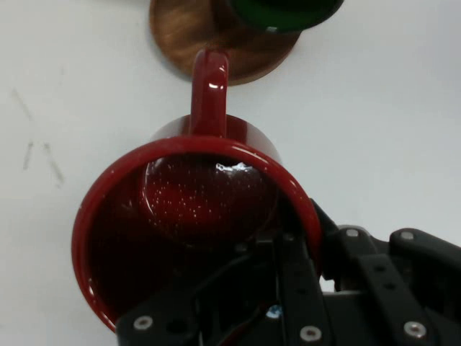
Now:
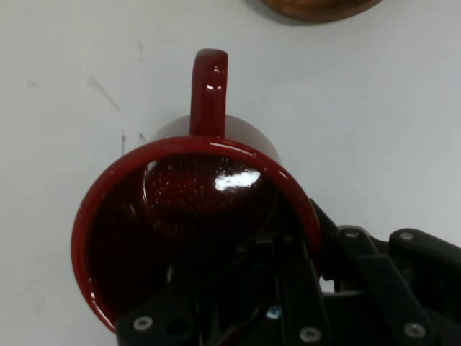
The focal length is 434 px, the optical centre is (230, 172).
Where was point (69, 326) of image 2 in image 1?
out of view
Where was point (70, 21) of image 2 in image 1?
[7, 40]
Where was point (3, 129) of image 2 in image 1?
out of view
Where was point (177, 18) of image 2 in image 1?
[99, 57]
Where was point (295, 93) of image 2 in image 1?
hidden
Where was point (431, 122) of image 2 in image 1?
hidden
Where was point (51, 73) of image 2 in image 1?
out of view
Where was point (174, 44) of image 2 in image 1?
[92, 76]
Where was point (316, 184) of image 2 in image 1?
hidden
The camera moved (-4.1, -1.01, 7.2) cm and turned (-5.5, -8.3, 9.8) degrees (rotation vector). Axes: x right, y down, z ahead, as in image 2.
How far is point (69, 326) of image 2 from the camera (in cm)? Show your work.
Match in image 1: out of view, so can't triangulate
Depth by eye ≈ 32.4 cm
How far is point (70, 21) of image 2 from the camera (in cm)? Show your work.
Match in image 1: (7, 40)
Lens distortion: small
Without the rotation = (7, 40) rotated by (5.5, 8.3, -9.8) degrees = (55, 37)
Parallax in y = 37 - 21 = 16 px
Pixels from centre = 37 - 172 = -135 px
Depth = (focal length × move down - pixels from centre × move ahead) / parallax = (434 × (-1.01) - (-135) × 7.2) / 16 = (-438.34 - (-972)) / 16 = 533.66 / 16 = 33.4 cm
